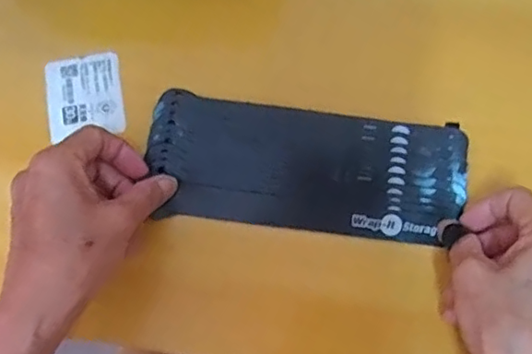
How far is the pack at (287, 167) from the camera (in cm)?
37.7
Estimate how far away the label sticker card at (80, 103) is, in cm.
39.5
